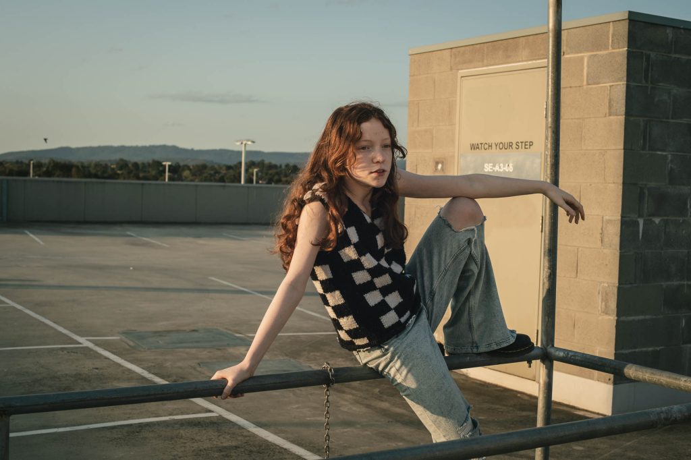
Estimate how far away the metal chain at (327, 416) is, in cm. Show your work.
Endpoints: (326, 361), (329, 457)
Actual size ≈ 29.8 cm
Apparent size = sqrt((329 - 326)^2 + (457 - 361)^2) = 96 px
Focal length ≈ 830 px
Depth = focal length * actual size / apparent size = 830 * 29.8 / 96 = 257.6 cm
